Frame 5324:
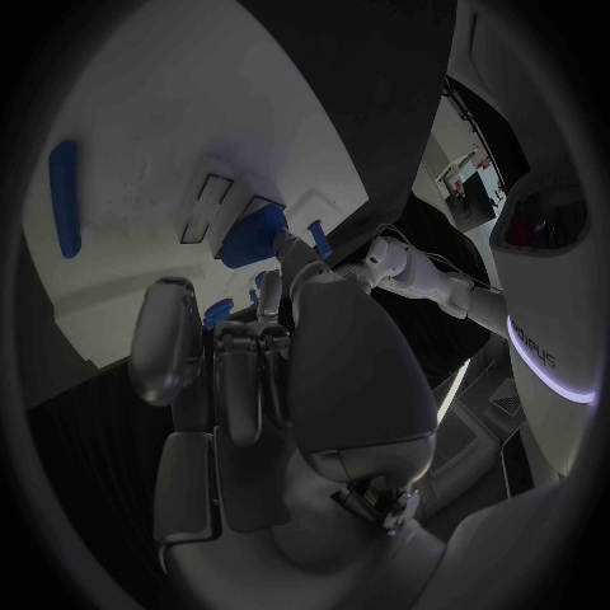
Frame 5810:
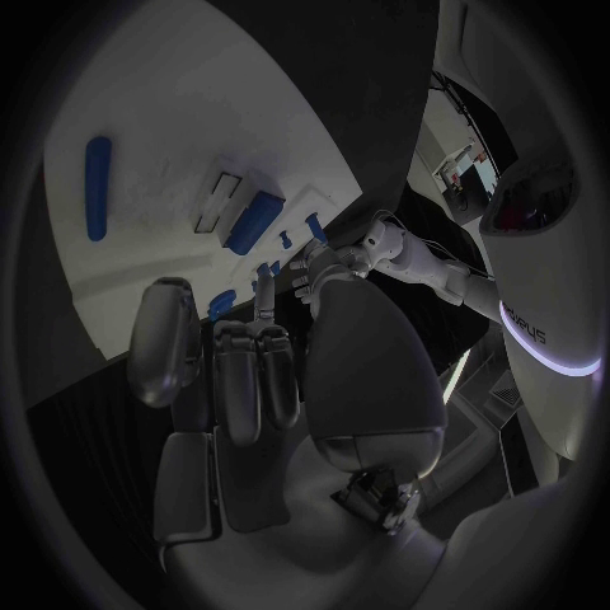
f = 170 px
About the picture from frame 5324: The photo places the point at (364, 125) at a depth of 11 cm.
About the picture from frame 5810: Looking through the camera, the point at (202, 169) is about 9 cm away.
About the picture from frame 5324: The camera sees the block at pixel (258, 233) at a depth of 12 cm.
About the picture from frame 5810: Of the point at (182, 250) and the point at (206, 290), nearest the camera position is the point at (182, 250).
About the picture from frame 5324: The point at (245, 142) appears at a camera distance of 8 cm.
